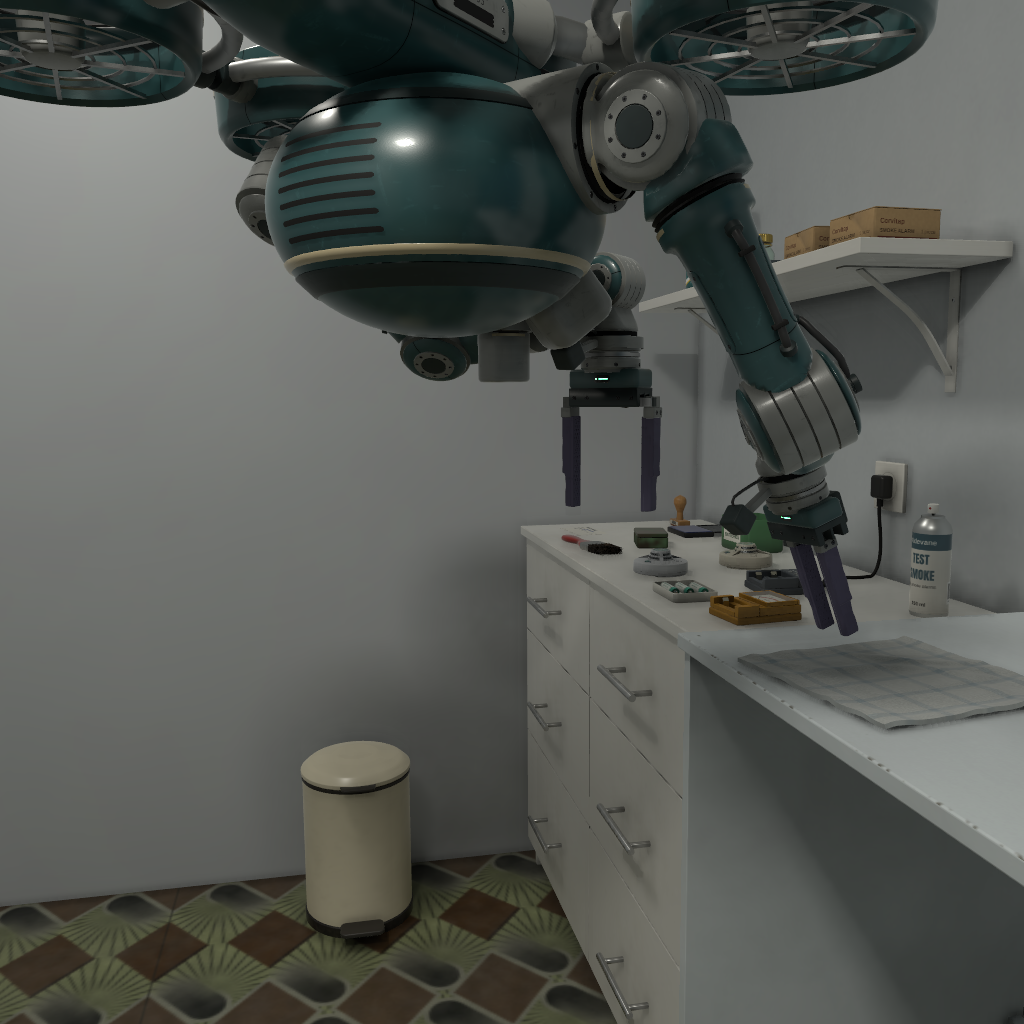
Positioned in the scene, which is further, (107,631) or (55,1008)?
(107,631)

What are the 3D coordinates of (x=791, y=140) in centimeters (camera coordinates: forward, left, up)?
(190.9, -57.2, 76.1)

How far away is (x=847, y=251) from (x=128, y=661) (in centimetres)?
180.7

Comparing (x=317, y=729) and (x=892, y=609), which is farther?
(x=317, y=729)

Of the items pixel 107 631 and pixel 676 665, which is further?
pixel 107 631

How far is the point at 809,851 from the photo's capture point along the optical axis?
3.772 feet

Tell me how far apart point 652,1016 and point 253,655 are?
124.5 centimetres

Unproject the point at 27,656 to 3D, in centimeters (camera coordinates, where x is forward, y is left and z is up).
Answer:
(217.0, 112.8, -33.6)

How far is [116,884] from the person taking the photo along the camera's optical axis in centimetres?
227.3

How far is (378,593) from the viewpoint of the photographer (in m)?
2.318

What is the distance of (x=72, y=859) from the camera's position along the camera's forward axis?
7.366 ft

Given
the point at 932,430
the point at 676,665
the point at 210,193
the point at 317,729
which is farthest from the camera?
the point at 317,729

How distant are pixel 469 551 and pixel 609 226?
88.5 cm

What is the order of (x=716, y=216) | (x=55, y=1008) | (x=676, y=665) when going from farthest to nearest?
(x=55, y=1008)
(x=676, y=665)
(x=716, y=216)

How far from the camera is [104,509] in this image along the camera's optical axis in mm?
2166

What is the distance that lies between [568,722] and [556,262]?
54.57 inches

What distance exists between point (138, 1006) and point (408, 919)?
0.589 meters

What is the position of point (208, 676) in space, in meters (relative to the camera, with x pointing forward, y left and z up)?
(2.259, 0.735, -0.399)

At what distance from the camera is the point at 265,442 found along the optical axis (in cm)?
222.0

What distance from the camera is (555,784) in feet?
6.869

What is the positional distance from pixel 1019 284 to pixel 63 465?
1938mm

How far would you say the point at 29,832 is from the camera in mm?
2218

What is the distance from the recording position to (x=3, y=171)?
204.1 cm
